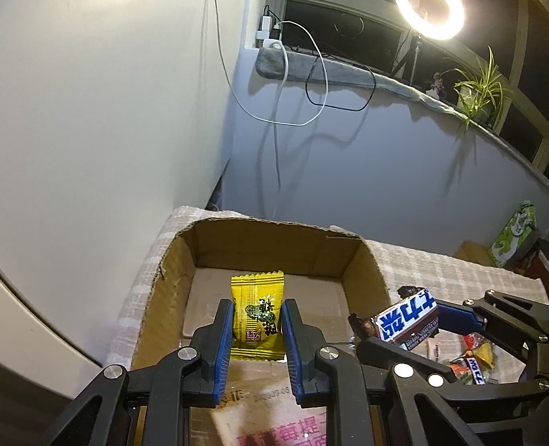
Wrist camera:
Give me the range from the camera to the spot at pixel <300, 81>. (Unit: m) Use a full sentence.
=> The range from the camera to the spot at pixel <300, 81> is 0.540 meters.
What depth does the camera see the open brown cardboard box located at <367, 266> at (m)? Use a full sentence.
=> Seen from the camera, the open brown cardboard box located at <367, 266> lies at a depth of 0.206 meters.
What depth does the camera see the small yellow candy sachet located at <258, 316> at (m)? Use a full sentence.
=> The z-distance from the camera to the small yellow candy sachet located at <258, 316> is 0.110 meters.
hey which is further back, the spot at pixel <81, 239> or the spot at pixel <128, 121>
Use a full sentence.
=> Of the spot at pixel <81, 239> and the spot at pixel <128, 121>, the camera is farther from the spot at pixel <128, 121>.
